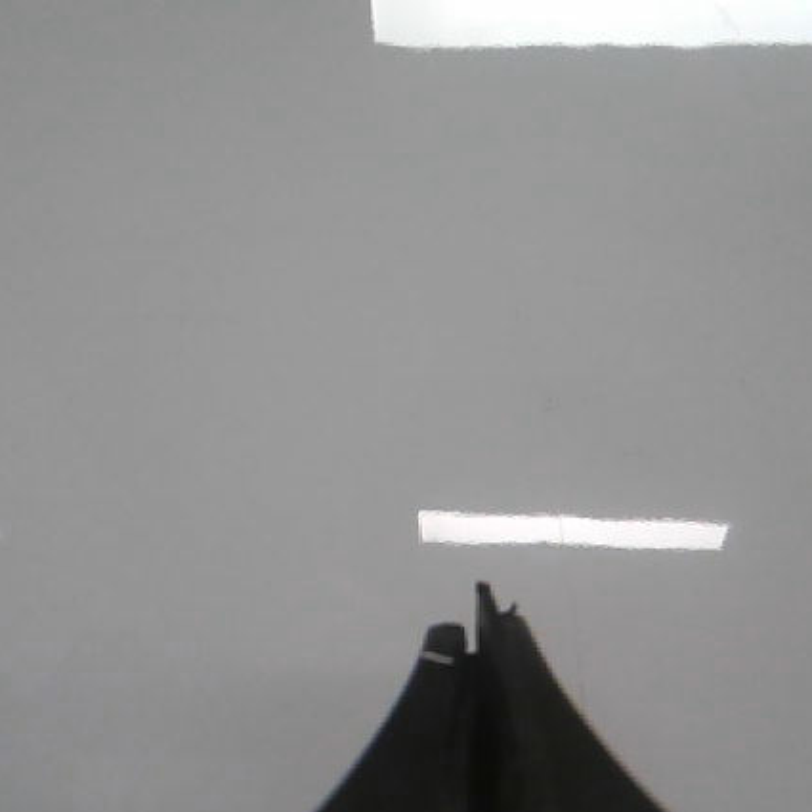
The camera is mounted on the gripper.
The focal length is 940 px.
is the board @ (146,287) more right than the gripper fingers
No.
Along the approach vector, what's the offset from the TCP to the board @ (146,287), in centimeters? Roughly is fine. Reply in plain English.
Along the gripper's pointing direction, the board @ (146,287) lies ahead of the fingertips by 29cm.
